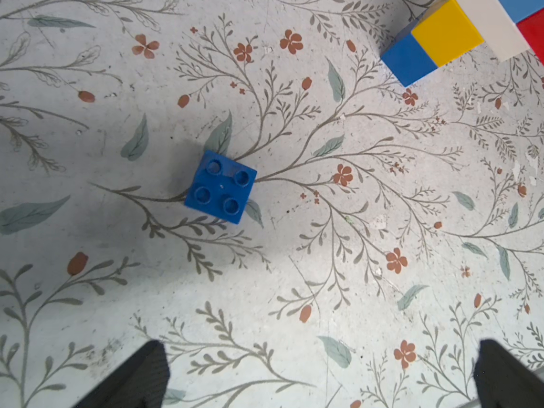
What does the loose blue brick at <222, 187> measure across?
~3.2 cm
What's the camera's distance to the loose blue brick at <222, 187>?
~18.0 cm
